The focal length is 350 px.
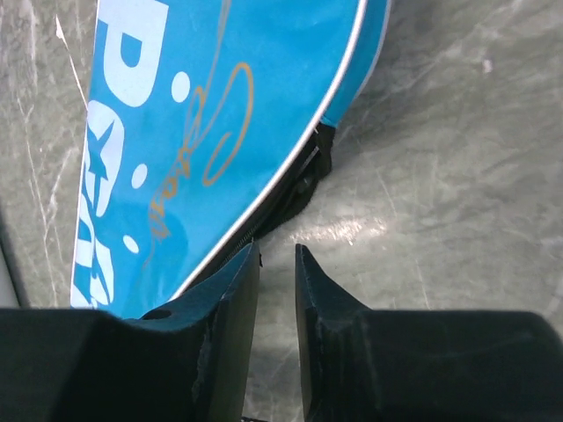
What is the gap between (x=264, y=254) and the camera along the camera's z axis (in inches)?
11.42

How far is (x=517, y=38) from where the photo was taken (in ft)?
0.591

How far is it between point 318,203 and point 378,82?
0.092m

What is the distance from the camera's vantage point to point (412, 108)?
211 mm

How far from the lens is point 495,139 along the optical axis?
0.197 meters

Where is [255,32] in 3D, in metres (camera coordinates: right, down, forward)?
(-0.017, -0.091, 0.177)

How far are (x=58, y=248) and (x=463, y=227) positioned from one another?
451mm

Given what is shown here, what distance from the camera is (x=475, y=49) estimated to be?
0.189 meters

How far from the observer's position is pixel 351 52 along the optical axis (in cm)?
13.6

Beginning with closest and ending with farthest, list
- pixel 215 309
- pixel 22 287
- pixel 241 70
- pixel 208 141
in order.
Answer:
pixel 215 309, pixel 241 70, pixel 208 141, pixel 22 287

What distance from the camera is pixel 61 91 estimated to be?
0.347 metres

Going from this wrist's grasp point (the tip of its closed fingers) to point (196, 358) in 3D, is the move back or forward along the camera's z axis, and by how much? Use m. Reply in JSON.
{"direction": "back", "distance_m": 0.092}

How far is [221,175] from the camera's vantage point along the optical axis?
195 millimetres

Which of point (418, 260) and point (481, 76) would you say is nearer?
point (481, 76)

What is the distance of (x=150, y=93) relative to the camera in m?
0.244

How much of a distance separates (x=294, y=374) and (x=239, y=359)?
23.6 centimetres

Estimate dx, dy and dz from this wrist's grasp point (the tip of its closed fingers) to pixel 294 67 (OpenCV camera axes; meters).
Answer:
(0.008, -0.085, 0.012)

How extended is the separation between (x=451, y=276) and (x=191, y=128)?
0.195 meters

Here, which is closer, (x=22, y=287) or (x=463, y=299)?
(x=463, y=299)

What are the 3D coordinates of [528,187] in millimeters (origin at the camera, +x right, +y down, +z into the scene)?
(137, -12, 196)

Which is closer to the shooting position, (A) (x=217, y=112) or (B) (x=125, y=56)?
(A) (x=217, y=112)

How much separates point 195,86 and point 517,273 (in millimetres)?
230

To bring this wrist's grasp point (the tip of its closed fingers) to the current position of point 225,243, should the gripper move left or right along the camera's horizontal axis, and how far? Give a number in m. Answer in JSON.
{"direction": "left", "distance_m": 0.029}

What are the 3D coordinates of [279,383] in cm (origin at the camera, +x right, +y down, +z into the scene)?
(-0.9, 16.4, 32.3)

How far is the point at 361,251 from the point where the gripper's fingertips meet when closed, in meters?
0.118

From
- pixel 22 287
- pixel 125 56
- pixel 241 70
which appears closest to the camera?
pixel 241 70

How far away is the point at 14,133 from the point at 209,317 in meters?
0.463
